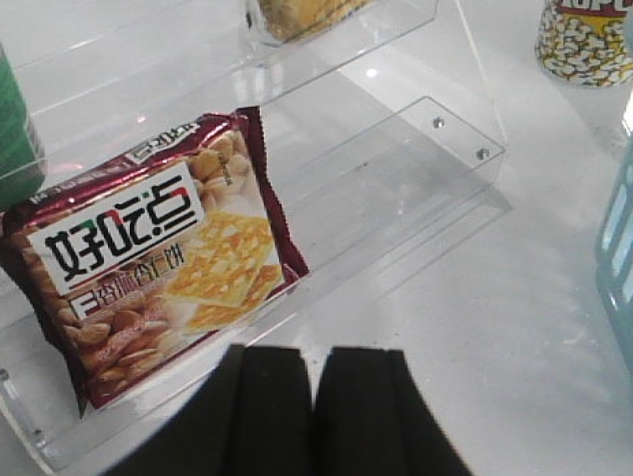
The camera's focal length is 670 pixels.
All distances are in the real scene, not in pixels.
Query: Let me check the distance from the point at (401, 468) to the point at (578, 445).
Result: The distance is about 315 millimetres.
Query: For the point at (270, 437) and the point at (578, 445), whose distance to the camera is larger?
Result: The point at (578, 445) sits farther back.
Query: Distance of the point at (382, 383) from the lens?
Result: Its depth is about 103 millimetres.
